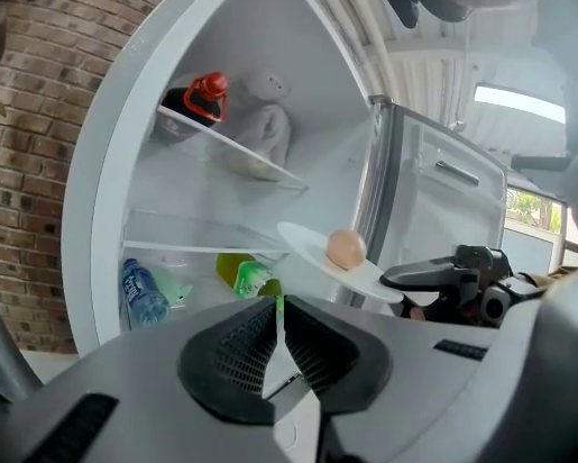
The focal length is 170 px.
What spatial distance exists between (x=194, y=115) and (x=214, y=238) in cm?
47.1

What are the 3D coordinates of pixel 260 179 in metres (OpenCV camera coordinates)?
(-0.102, -0.190, 0.592)

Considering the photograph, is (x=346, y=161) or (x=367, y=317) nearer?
(x=367, y=317)

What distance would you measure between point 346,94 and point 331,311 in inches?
17.93

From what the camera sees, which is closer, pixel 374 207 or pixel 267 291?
pixel 374 207

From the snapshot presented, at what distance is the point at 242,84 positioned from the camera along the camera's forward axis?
0.343 m

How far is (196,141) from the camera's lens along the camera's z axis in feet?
1.473

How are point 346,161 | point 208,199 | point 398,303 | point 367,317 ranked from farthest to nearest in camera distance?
point 208,199, point 346,161, point 398,303, point 367,317

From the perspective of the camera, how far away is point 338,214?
0.433 m

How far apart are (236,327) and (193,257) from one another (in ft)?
1.921

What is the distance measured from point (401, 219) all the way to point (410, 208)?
33mm

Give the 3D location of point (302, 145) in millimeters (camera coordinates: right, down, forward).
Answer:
(46, -282, 512)

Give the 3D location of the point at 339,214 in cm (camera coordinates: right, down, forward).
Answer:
(13.2, -4.4, 43.2)

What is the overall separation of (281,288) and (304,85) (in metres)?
0.532

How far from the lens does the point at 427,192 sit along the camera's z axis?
0.342 metres

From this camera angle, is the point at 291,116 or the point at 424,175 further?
the point at 291,116

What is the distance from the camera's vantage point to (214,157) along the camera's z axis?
1.660 feet

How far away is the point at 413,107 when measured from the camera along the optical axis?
163.1 cm

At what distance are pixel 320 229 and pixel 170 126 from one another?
42.4 cm

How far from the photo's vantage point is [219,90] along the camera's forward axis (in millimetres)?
180

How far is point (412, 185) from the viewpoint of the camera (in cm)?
33.5

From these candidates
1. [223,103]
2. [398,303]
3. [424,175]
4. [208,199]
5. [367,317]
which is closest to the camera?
[367,317]

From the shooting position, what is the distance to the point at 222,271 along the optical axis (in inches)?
21.28
